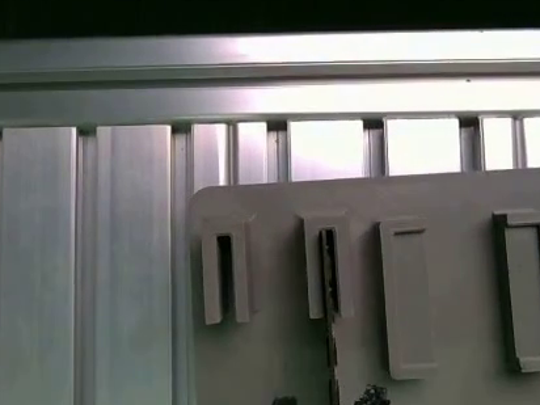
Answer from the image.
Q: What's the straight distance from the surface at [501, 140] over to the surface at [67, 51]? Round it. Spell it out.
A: Eighteen centimetres
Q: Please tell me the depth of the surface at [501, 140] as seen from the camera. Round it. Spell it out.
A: Twenty-one centimetres
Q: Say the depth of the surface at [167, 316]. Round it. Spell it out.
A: Twenty-one centimetres
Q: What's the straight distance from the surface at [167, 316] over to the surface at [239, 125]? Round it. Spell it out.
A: Eight centimetres
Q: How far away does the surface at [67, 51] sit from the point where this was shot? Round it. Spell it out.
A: Twenty-one centimetres
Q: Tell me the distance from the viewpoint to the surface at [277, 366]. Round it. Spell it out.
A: Twenty centimetres
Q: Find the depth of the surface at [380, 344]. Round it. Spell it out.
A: Twenty centimetres
